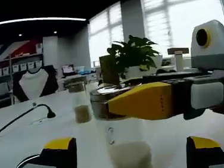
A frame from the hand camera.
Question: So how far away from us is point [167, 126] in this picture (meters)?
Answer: Approximately 0.271 m

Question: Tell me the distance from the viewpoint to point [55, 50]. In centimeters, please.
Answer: Approximately 471.6 cm

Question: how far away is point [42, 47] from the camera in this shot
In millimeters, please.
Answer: Approximately 4302 mm

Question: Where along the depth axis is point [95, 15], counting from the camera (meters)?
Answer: Approximately 3.697 m

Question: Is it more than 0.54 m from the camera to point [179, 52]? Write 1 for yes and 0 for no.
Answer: 1

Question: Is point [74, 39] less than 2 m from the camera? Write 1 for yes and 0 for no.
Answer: 0

